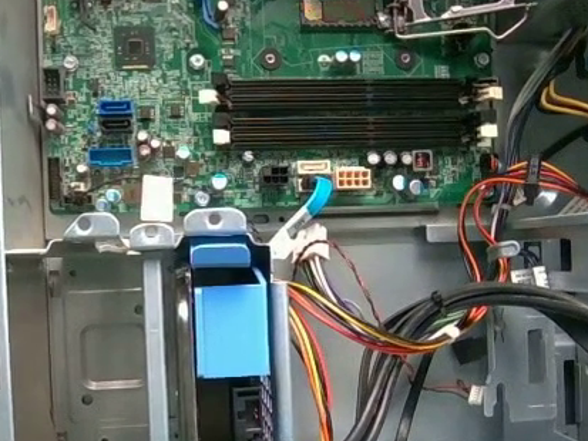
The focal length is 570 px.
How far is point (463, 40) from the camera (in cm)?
30.4
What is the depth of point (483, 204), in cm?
31.4
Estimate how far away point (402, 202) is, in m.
0.311
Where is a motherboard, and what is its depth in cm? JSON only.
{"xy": [229, 60], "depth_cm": 29.9}
